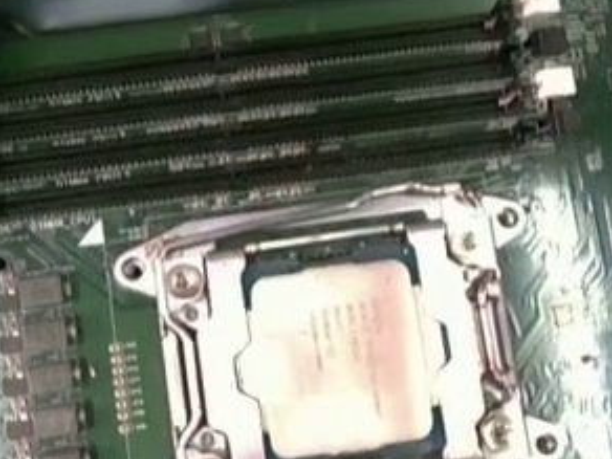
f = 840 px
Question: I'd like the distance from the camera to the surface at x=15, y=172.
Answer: Roughly 20.3 cm

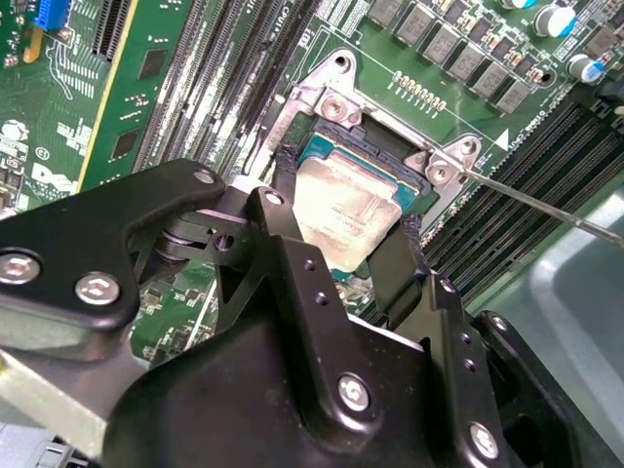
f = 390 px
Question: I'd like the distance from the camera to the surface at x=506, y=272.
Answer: Roughly 17.4 cm

